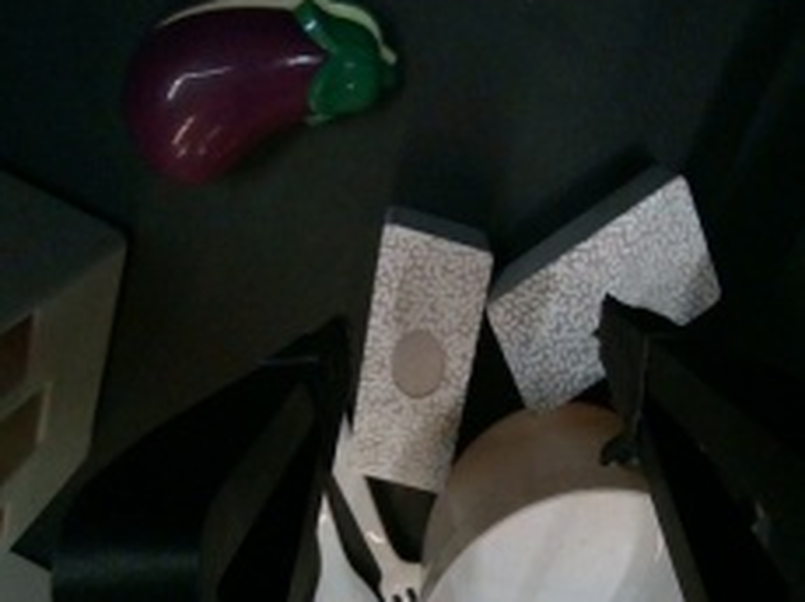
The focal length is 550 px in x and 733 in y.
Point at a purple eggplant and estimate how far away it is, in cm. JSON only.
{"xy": [211, 82], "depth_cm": 15.3}
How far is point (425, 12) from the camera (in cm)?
18.0
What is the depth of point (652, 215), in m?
0.176
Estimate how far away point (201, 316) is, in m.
0.206
